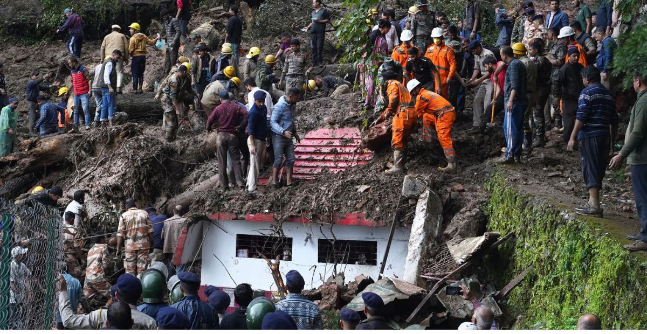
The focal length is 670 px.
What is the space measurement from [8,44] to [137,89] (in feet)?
27.0

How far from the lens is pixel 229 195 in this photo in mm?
12992

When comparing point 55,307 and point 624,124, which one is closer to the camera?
point 55,307

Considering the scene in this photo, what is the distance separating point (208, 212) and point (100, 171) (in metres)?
4.01

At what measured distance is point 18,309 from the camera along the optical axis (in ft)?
18.7

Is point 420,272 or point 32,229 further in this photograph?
point 420,272

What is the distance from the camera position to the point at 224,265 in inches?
504

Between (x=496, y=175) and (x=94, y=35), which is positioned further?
(x=94, y=35)

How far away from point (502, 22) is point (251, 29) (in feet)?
31.2

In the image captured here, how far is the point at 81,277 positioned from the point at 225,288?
2656mm

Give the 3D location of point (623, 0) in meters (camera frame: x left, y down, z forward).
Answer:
(-4.29, -2.38, 9.65)

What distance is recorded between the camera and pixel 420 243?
10.9 meters

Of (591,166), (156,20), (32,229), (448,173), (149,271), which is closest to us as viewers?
(32,229)

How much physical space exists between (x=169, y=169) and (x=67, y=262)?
155 inches

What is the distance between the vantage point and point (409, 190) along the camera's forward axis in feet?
38.1

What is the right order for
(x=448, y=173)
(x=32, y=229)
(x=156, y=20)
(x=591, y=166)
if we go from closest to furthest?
(x=32, y=229) < (x=591, y=166) < (x=448, y=173) < (x=156, y=20)

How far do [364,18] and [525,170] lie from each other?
4679 millimetres

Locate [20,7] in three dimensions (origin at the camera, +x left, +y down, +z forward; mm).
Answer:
(11376, -5976, 25297)

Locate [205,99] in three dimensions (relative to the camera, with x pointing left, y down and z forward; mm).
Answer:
(2601, -1494, 14891)

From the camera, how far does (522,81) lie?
11.4 meters

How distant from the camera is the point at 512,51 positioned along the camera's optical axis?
39.0 feet

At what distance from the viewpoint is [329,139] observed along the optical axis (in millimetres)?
13891

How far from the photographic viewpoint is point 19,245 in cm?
584
